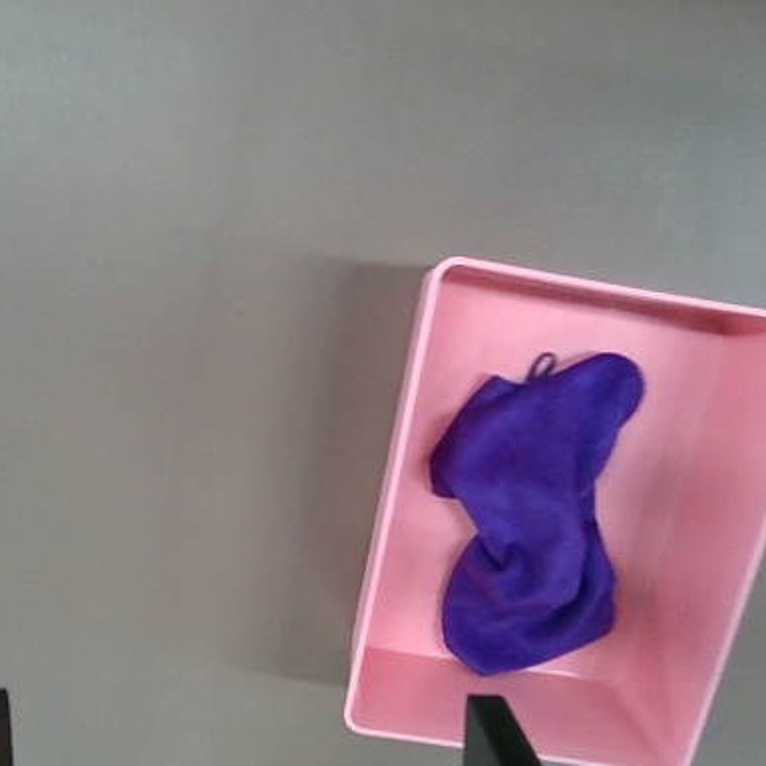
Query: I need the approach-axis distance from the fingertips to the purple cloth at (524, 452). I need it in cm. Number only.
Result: 38.2
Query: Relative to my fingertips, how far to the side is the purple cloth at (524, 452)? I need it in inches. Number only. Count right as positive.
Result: 6.9
